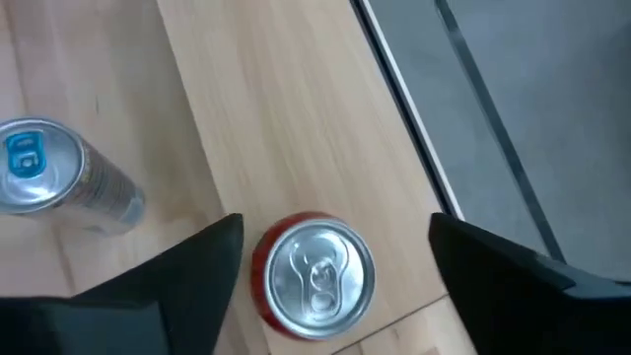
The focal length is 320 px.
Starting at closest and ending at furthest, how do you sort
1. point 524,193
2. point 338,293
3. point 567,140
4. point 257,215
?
point 338,293
point 257,215
point 524,193
point 567,140

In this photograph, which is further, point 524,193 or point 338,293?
point 524,193

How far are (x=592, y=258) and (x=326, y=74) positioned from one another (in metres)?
1.795

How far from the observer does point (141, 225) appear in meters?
0.287

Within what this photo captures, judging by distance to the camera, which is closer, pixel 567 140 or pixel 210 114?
pixel 210 114

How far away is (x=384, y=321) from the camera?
27.4 cm

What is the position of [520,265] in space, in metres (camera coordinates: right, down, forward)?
(0.045, 0.020, 0.068)

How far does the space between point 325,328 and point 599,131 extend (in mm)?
2202

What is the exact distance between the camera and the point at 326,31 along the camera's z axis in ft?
1.102

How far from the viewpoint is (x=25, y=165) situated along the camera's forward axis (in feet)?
0.529

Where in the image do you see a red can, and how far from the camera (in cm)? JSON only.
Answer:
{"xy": [315, 274], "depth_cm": 14.7}

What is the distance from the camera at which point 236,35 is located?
1.015ft

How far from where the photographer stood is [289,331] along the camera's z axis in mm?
144

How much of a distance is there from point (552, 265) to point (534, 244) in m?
1.663

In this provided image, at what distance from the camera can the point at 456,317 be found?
0.339 meters

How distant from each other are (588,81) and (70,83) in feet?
7.700

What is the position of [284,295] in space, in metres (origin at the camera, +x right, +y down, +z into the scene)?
(-0.013, 0.054, 0.143)

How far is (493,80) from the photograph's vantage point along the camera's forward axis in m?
1.600
